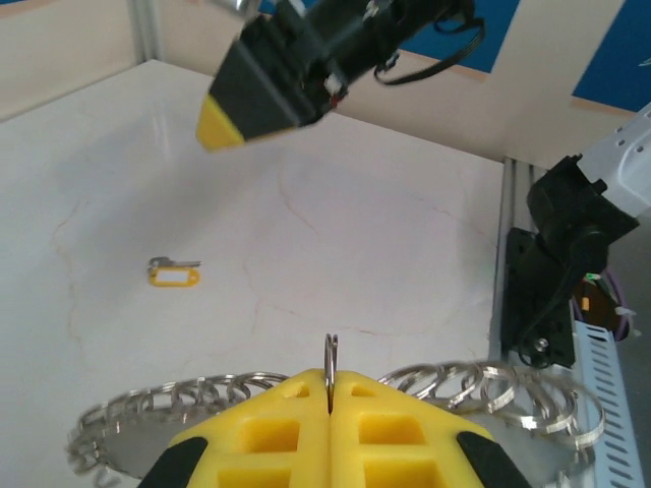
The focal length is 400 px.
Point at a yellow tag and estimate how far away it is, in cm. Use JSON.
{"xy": [164, 277], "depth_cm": 40.4}
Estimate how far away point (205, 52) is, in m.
0.785
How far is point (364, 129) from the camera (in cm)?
69.7
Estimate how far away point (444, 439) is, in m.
0.063
